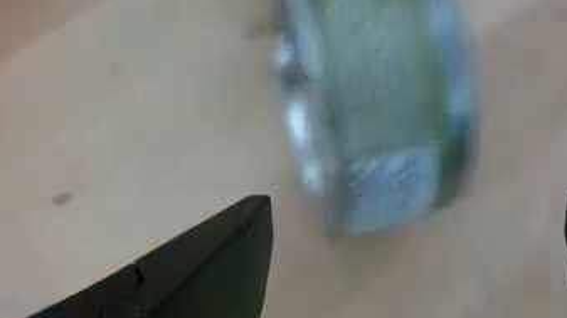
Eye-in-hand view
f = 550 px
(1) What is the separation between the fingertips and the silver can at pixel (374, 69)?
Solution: around 38 mm
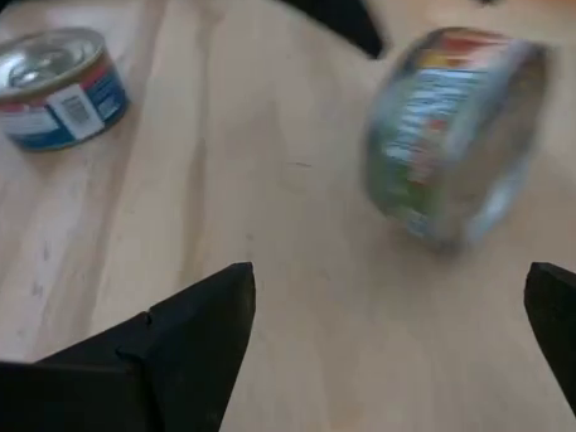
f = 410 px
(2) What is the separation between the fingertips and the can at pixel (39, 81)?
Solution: around 254 mm
